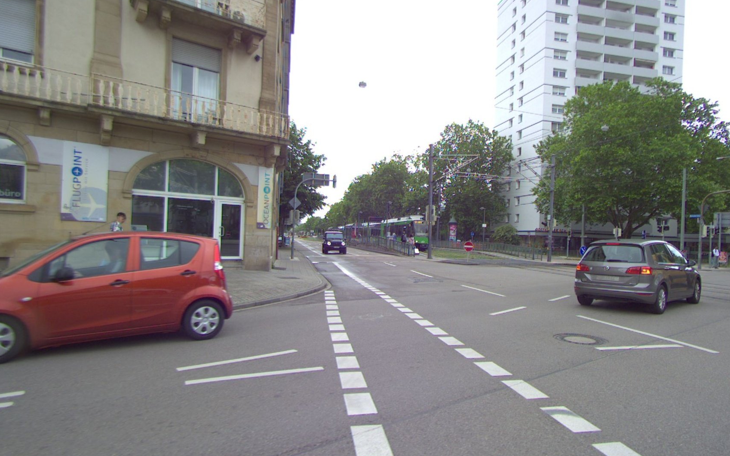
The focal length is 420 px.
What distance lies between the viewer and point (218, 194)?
1527 centimetres

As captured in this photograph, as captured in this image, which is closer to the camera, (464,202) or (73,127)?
(73,127)

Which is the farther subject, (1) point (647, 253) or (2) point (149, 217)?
(2) point (149, 217)

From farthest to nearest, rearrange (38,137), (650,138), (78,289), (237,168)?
(650,138) → (237,168) → (38,137) → (78,289)

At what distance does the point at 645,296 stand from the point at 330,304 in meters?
6.70

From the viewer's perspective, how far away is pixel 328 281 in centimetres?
1373

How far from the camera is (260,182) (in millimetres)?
15904

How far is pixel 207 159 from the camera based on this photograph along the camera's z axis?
1507cm

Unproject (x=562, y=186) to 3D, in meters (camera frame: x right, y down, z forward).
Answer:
(27.24, -5.47, 57.56)

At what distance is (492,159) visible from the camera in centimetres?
7510

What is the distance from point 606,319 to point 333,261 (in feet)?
53.9

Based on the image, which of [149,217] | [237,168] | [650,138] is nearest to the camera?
[237,168]

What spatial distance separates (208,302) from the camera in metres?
6.45

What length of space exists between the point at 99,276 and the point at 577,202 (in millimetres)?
60717

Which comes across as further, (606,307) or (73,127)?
(73,127)

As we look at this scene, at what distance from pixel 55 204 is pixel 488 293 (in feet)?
40.7

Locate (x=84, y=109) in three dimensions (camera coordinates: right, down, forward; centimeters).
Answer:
(-799, -325, 1242)

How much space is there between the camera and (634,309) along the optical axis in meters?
8.66

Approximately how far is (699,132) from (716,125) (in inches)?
71.3

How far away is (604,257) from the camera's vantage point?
9.14 m

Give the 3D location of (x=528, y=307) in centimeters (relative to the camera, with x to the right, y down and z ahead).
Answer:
(345, 162, 879)

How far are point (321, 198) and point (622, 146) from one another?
1329 inches

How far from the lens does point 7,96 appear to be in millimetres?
11503
